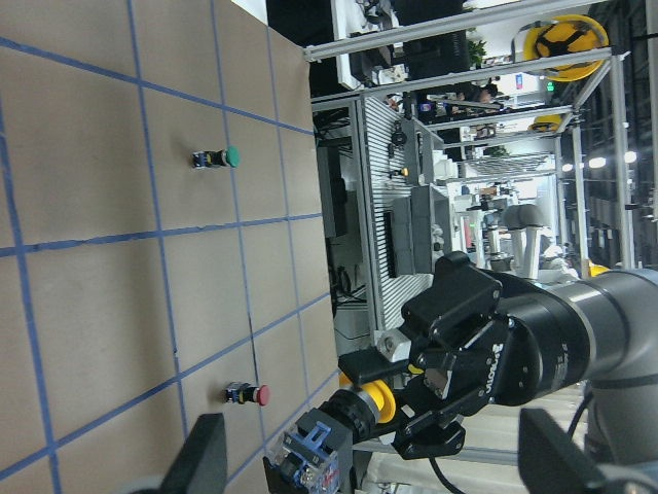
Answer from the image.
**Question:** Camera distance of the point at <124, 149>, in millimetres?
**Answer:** 656 millimetres

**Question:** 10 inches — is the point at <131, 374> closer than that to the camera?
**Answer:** no

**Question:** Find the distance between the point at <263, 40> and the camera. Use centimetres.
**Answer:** 99.1 centimetres

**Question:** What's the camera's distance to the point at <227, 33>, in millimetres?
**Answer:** 883 millimetres

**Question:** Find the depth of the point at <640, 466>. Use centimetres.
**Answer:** 40.1 centimetres

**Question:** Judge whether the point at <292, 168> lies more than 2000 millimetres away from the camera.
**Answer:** no

